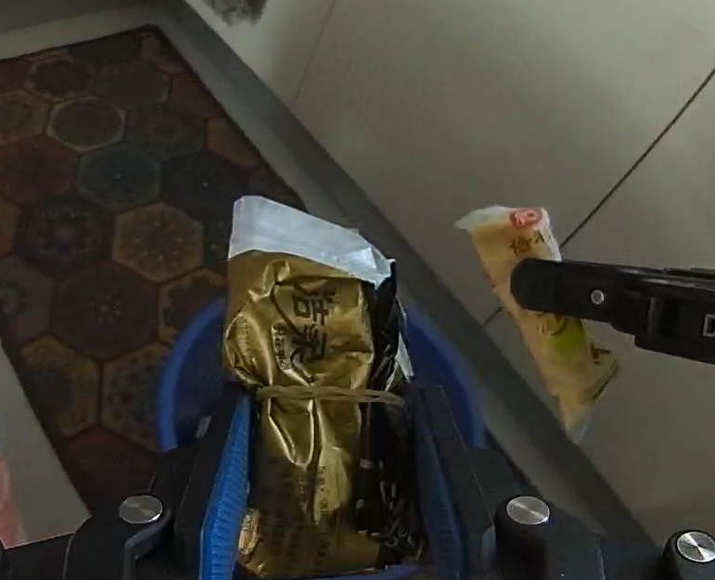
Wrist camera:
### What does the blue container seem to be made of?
It seems to be made of plastic.

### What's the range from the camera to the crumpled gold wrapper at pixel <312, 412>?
approximately 10.5 centimeters

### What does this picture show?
A gripper holds a gold package with a band around it above a blue container, while another black arm overlaps a yellowish packet near a patterned mat and pale tiles.

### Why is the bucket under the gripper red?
It's blue, not red.

